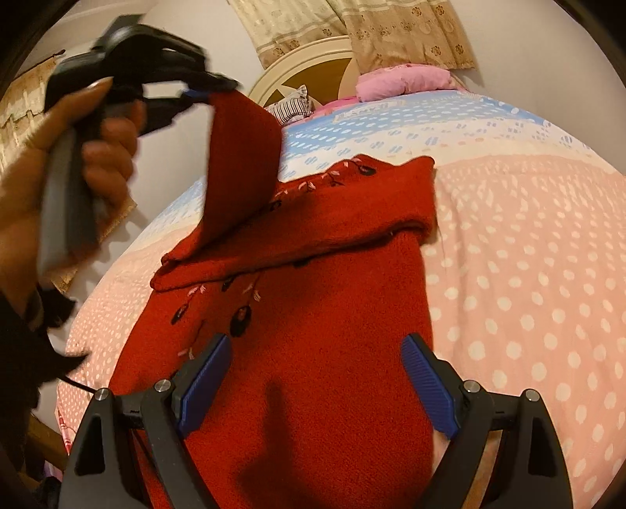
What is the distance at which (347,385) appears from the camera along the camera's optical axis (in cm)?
11.5

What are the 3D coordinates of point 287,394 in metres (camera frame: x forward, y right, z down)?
(0.124, -0.016, 0.070)

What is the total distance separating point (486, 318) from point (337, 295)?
0.10 m

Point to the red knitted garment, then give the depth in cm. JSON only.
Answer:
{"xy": [297, 352], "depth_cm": 14.3}

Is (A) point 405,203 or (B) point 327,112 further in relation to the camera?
(B) point 327,112

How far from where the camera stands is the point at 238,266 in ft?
0.77

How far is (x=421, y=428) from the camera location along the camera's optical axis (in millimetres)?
82

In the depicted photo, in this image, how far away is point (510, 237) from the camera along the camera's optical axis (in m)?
0.14

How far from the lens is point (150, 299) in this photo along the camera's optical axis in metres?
0.30

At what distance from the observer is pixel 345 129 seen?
0.61 metres

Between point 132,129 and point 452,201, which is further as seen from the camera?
point 452,201

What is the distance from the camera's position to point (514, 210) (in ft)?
0.51

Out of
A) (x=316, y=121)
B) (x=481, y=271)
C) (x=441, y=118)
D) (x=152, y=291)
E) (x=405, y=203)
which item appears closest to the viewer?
(x=481, y=271)

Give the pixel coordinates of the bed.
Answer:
(528, 274)

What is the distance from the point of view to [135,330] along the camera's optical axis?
256mm

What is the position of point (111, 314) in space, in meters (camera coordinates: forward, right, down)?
(0.366, -0.428, 0.093)

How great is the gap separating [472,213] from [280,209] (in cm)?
21.4

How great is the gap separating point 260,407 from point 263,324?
6.3cm

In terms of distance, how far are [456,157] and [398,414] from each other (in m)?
0.32
